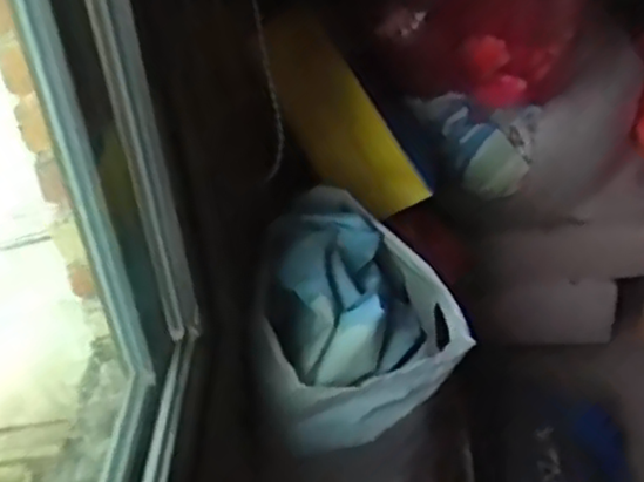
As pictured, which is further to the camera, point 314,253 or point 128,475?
point 314,253

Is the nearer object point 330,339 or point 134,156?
point 134,156

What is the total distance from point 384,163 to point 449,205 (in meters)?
0.37

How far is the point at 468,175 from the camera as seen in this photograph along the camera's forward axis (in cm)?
145.1

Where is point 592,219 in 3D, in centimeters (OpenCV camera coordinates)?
(49.6, -3.9, 154.1)

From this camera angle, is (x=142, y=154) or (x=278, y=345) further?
(x=278, y=345)

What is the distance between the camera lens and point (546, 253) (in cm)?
159.2

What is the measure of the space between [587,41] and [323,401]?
0.87 m

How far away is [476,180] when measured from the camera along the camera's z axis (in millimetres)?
1456

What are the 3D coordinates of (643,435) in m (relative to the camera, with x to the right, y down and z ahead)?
(0.677, 0.410, 1.799)

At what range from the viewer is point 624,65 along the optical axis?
57.90 inches

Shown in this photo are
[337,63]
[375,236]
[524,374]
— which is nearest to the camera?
[375,236]

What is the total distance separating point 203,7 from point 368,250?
376mm

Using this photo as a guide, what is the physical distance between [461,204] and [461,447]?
0.44 metres

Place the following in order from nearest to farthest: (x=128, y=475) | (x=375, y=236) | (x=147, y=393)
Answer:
1. (x=128, y=475)
2. (x=147, y=393)
3. (x=375, y=236)

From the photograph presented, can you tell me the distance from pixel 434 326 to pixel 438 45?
0.54 meters

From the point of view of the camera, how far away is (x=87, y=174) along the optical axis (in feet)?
1.95

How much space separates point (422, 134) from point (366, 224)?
449mm

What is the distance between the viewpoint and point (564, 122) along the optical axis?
1.50 m

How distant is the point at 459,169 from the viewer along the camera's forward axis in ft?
4.77

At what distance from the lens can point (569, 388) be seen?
69.67 inches

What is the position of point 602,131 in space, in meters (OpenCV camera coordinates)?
(0.512, -0.199, 1.531)

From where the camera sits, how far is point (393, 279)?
1.08 m
